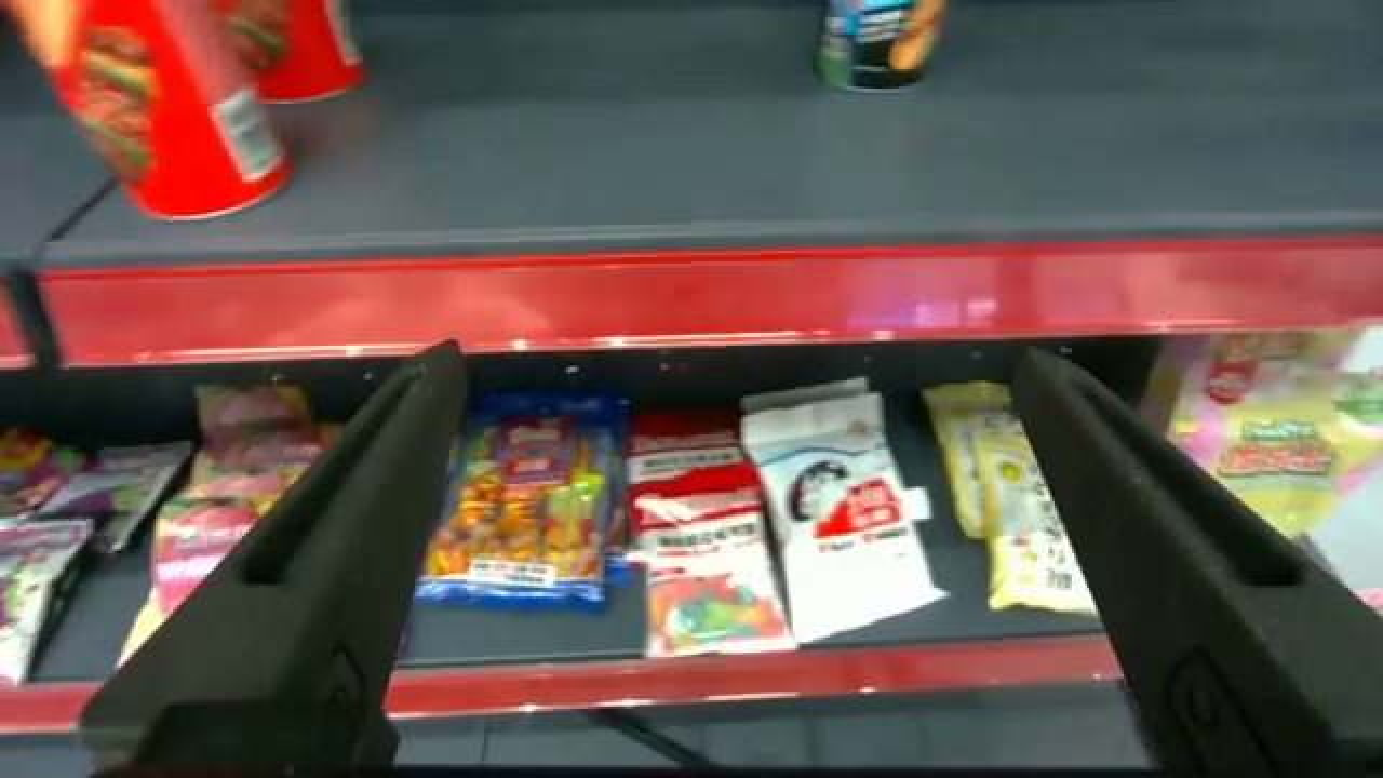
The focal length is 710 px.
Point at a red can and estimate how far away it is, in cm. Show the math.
Position in the image: (156, 87)
Edges: (87, 131), (230, 45)
Size in pixels = √((230 − 87)² + (131 − 45)²) = 167 px
True size ≈ 6.6 cm
Depth = focal length × true size ÷ size in pixels = 710 × 6.6 ÷ 167 = 28.1 cm
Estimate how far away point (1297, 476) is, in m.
0.590
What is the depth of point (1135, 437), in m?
0.104
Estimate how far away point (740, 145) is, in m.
0.352
